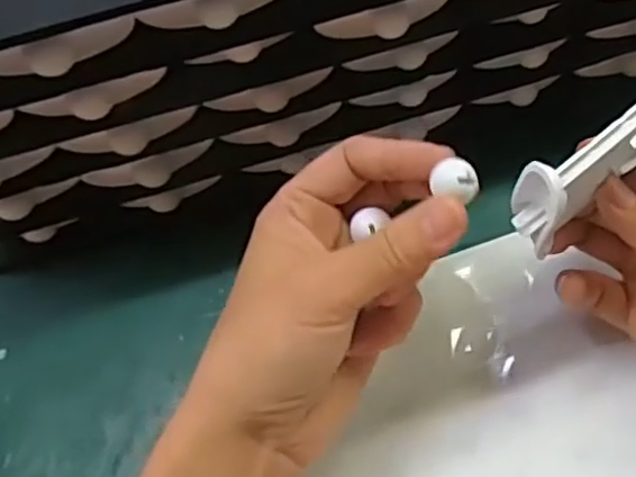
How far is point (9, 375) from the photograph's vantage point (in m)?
0.367

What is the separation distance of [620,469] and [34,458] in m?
0.242

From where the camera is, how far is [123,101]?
30.9 cm

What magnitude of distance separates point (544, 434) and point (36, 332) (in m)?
0.235

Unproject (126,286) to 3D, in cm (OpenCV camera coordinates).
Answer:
(-8.4, 2.0, 37.0)

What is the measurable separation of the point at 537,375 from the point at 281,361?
0.124 m

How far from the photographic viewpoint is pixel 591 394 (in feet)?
0.966

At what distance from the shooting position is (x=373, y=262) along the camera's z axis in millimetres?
246

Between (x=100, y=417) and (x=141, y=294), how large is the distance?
2.17 inches

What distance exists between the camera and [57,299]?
0.379 m

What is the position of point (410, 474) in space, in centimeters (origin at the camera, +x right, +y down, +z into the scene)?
(4.0, 9.5, 30.4)

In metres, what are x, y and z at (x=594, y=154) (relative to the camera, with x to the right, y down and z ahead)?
(0.088, -0.026, 0.218)

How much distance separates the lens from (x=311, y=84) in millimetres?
321

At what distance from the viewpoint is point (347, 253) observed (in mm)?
248

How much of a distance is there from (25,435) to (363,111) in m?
0.201

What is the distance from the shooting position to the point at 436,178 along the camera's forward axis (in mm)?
250

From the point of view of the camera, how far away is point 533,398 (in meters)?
0.302
